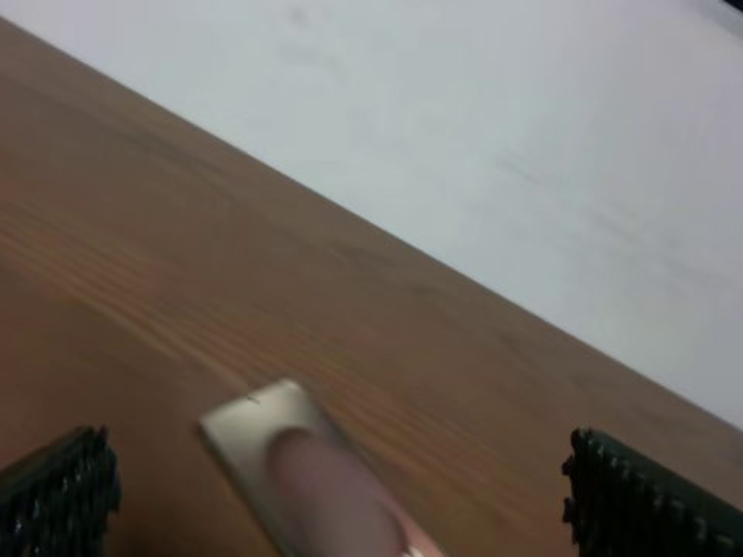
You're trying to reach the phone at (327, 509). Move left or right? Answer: left
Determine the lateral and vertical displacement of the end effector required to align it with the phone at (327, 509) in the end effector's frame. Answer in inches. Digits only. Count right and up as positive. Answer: (-0.5, -6.1)
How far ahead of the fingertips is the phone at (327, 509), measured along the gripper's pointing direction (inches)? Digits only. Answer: 4.5
